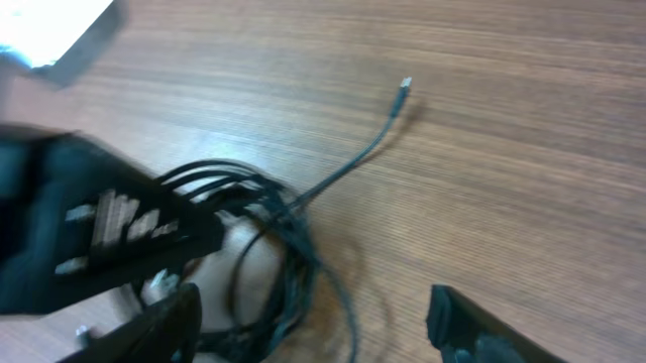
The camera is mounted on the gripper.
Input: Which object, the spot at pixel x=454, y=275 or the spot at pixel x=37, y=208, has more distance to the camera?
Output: The spot at pixel x=454, y=275
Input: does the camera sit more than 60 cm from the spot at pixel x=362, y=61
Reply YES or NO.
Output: NO
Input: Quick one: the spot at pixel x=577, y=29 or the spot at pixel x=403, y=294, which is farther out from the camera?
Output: The spot at pixel x=577, y=29
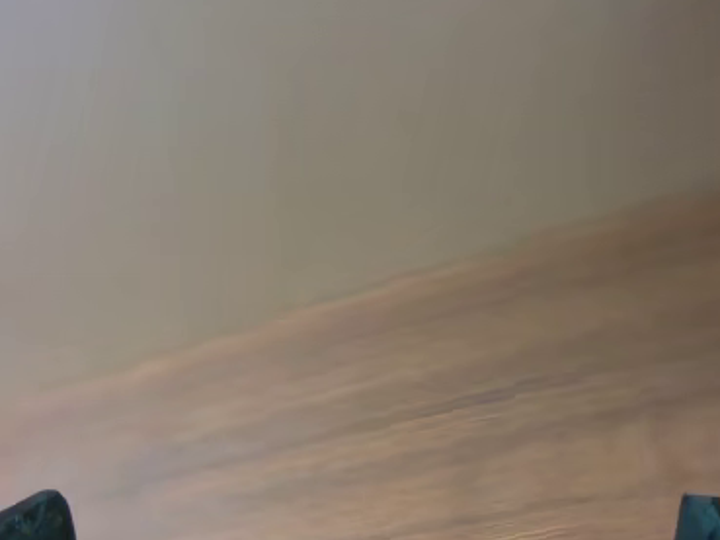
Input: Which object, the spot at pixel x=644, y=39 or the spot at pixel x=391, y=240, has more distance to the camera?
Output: The spot at pixel x=391, y=240
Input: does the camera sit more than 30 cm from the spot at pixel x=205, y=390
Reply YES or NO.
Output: YES
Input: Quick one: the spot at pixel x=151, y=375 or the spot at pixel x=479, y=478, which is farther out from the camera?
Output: The spot at pixel x=151, y=375
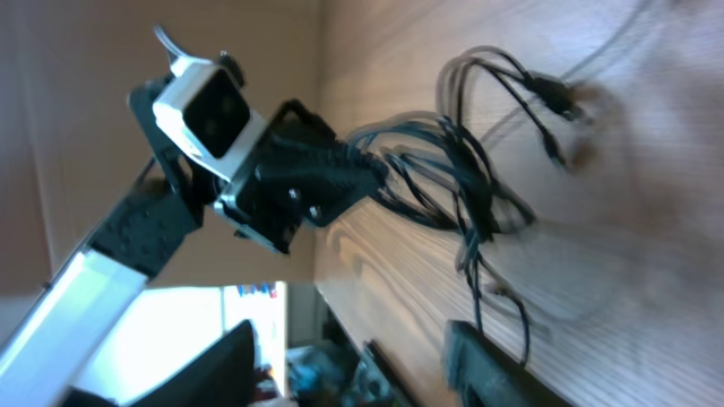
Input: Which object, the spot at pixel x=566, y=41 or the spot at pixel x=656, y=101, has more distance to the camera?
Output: The spot at pixel x=566, y=41
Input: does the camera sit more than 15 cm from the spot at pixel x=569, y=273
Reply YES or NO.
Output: YES
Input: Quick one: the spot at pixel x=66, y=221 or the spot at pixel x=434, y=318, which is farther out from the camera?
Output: The spot at pixel x=66, y=221
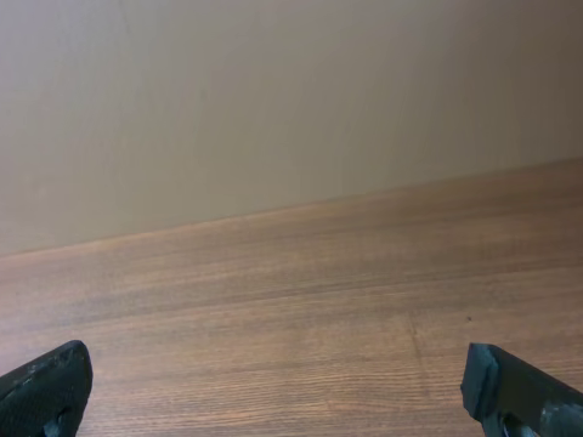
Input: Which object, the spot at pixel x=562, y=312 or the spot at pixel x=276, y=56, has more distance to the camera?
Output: The spot at pixel x=276, y=56
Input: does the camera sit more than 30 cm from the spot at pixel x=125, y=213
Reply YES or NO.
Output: YES
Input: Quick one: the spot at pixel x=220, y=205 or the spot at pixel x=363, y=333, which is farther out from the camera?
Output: The spot at pixel x=220, y=205
